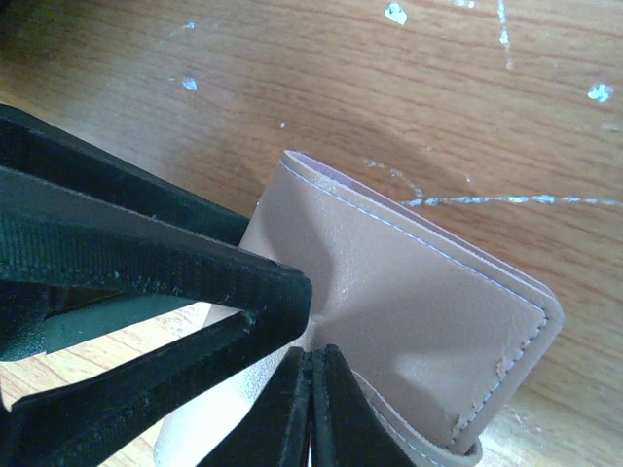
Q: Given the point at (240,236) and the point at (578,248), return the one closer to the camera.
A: The point at (578,248).
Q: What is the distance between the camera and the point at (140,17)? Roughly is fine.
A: 13 centimetres.
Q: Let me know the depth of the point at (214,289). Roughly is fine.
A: 7 centimetres.
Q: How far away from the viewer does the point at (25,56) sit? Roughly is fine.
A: 15 centimetres.
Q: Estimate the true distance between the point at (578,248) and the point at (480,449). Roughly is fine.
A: 5 centimetres.
